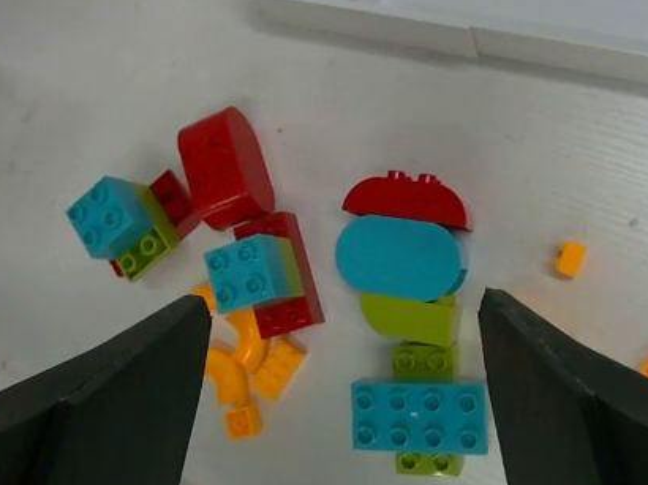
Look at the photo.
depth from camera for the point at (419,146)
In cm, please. The depth is 33 centimetres.
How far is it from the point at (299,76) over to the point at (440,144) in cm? approx 9 centimetres
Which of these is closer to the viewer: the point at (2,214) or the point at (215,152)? Going with the point at (215,152).
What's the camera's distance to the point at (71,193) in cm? Its depth is about 41 centimetres.
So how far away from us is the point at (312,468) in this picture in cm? Roughly 34 centimetres.
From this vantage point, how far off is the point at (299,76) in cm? The point at (299,76) sits about 36 centimetres away.
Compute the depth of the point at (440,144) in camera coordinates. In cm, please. The camera is 33 centimetres from the point at (440,144).
